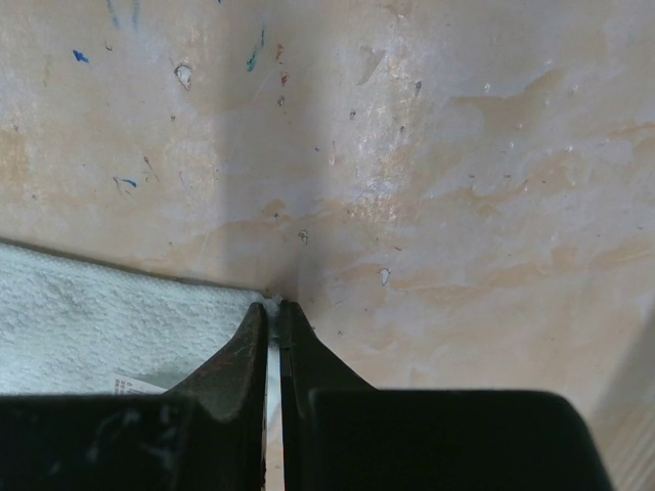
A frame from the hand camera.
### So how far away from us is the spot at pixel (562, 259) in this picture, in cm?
14.8 centimetres

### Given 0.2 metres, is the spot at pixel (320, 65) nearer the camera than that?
yes

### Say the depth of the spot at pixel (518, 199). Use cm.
13.6 centimetres

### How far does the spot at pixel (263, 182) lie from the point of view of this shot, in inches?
5.0 inches

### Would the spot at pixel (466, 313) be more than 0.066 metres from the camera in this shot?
yes

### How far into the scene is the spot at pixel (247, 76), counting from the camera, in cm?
11.2 centimetres

